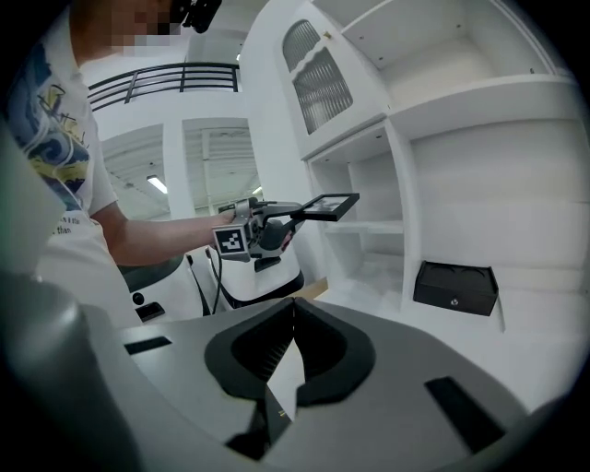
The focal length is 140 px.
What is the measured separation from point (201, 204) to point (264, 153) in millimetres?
3425

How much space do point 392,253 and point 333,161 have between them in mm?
433

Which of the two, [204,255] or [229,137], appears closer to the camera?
[204,255]

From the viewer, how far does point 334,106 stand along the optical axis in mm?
292

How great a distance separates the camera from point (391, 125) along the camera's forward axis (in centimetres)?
21.4

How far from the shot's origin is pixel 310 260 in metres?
1.039

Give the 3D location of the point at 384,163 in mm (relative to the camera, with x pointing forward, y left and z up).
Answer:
(427, -323, 251)

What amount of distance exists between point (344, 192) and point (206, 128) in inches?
74.11

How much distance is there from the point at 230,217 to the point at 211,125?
6.125ft

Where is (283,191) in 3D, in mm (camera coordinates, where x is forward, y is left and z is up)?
(1131, 104, 345)

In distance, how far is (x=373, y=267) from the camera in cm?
55.4

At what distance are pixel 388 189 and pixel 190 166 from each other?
3296mm

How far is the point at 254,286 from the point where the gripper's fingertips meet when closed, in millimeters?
680

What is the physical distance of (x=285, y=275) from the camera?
0.821 metres

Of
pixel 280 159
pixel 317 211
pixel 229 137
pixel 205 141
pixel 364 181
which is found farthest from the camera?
pixel 229 137

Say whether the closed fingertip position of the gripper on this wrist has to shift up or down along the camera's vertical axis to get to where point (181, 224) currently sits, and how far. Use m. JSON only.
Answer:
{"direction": "up", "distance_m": 0.068}

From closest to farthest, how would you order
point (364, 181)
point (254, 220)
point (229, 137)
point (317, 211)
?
point (254, 220) → point (317, 211) → point (364, 181) → point (229, 137)

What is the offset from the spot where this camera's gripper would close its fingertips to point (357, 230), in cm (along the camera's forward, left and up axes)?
(26.2, -17.7, 6.0)

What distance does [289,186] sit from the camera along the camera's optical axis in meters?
1.035

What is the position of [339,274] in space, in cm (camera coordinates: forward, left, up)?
(52.2, -17.2, -16.4)

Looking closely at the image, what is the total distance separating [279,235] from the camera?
0.254m

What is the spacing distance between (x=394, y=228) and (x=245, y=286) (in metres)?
0.703

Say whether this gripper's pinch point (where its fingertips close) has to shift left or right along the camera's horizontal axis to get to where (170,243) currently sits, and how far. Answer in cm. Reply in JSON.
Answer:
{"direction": "left", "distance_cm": 21.6}

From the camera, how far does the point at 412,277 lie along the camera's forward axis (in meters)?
0.290

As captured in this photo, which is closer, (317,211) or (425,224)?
(317,211)

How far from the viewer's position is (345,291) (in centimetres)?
47.1

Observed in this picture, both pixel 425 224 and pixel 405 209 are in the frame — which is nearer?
pixel 405 209
